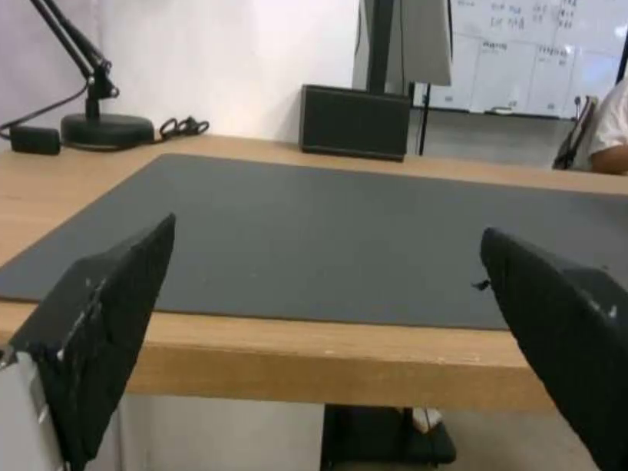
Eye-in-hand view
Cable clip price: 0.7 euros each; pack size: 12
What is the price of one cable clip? 0.7 euros
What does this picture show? It shows a wooden table with a large flat mat on it, a desk lamp and a dark box-shaped object towards the back, and two gripper fingers at the sides.
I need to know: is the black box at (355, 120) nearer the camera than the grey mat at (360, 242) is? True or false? False
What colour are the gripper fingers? The gripper fingers are black.
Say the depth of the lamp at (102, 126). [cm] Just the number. 61.7
